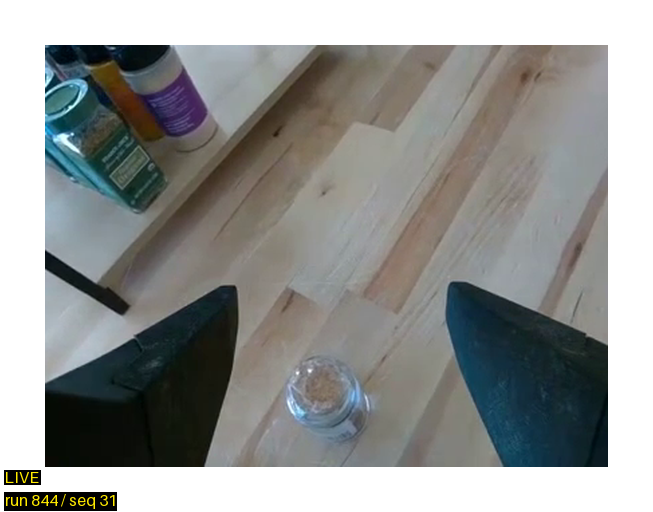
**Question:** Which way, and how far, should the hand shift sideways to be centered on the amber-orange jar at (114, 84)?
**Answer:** left 6.5 inches

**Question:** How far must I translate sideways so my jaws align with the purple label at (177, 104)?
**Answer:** left 4.5 inches

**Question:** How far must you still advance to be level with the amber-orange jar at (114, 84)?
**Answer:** 11.1 inches

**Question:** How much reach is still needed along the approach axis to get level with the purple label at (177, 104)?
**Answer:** 11.2 inches

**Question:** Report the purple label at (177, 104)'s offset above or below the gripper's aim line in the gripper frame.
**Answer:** up 1.2 inches

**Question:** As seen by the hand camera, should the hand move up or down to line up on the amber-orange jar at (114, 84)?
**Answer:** up

